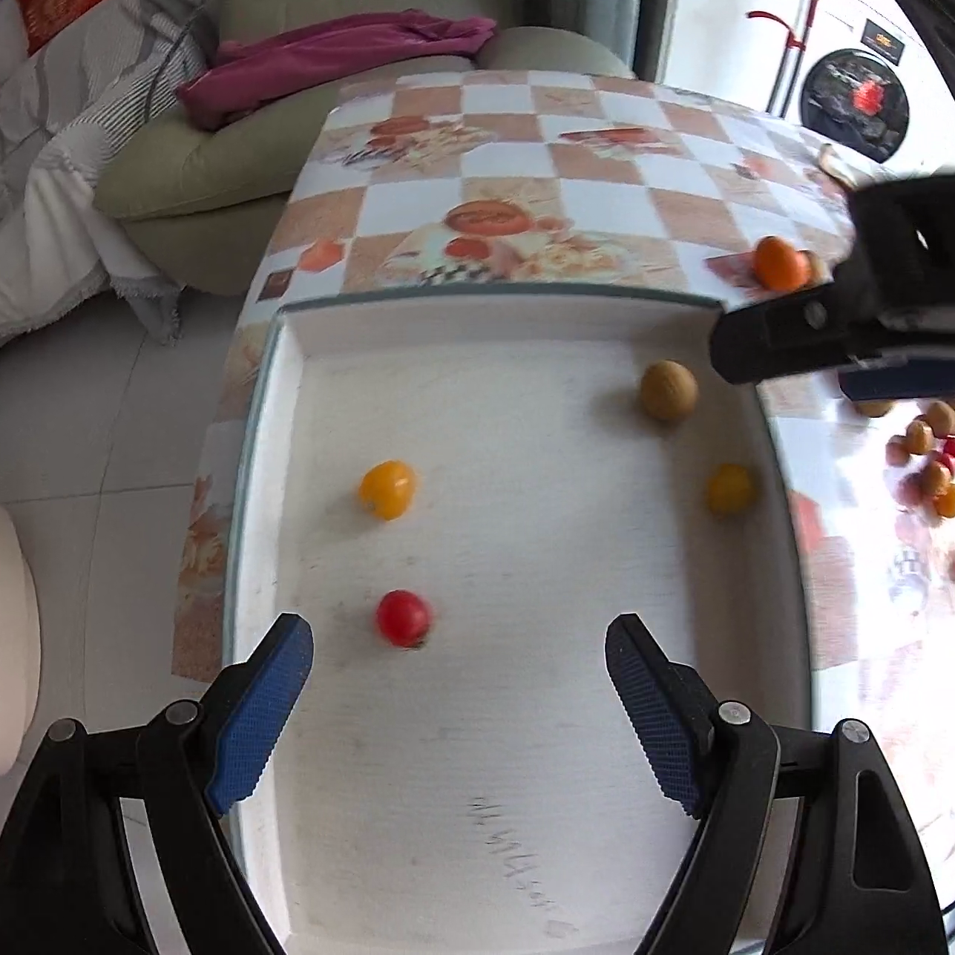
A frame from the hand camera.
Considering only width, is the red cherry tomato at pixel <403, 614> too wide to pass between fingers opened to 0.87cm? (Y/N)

Y

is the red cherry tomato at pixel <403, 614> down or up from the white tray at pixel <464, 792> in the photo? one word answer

up

